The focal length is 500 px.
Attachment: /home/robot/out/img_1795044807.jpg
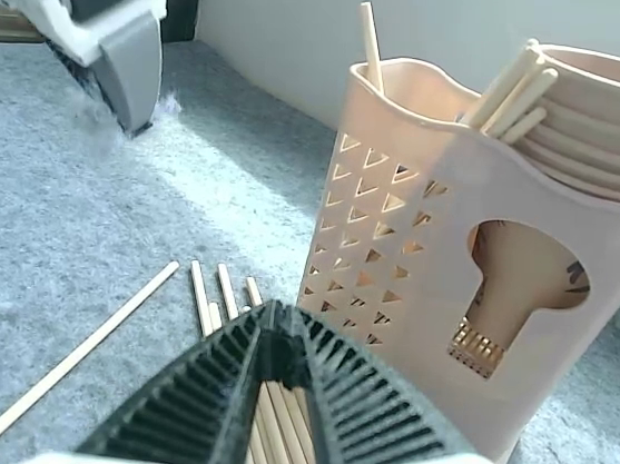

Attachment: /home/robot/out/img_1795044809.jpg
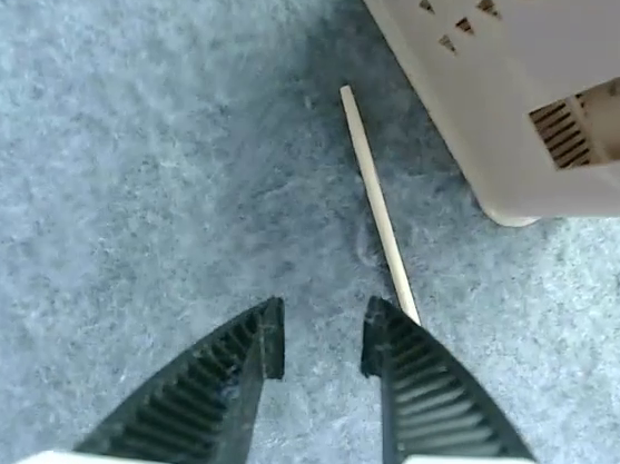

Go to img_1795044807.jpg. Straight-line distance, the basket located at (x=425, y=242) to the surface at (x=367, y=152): 4.8 centimetres.
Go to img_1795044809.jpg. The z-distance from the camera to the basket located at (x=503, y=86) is 16.8 centimetres.
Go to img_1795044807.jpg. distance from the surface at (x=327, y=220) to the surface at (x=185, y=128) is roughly 30.0 centimetres
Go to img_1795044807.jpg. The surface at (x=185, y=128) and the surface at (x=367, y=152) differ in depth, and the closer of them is the surface at (x=367, y=152).
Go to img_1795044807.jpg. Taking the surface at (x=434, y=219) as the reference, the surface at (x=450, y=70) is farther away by 27.8 centimetres.
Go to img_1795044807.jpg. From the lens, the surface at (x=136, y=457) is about 7.6 centimetres away.
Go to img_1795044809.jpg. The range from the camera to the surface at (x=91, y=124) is 19.7 centimetres.
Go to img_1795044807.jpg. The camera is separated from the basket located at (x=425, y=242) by 22.4 centimetres.
